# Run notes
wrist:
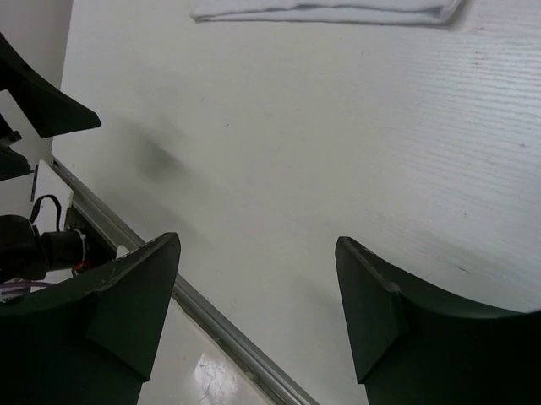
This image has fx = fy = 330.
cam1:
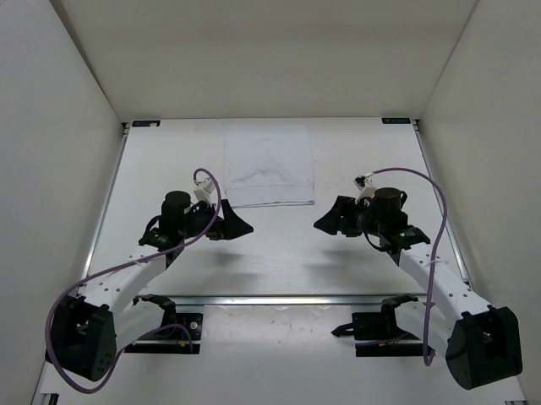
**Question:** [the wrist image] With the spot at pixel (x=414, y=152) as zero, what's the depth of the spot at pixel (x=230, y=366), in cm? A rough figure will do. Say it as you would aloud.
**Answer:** eleven centimetres

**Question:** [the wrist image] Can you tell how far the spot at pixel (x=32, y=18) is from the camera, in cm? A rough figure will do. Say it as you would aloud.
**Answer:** sixty-three centimetres

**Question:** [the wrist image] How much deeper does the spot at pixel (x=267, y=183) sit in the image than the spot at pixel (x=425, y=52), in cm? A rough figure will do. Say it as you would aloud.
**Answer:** nine centimetres

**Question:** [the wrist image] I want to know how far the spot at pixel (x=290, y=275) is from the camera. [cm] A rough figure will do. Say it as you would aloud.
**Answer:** twenty-nine centimetres

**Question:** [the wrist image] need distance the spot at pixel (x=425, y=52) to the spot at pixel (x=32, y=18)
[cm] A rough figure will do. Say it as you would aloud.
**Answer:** seventy-four centimetres

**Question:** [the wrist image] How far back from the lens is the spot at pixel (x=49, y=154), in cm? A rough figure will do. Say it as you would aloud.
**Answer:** seventy-three centimetres

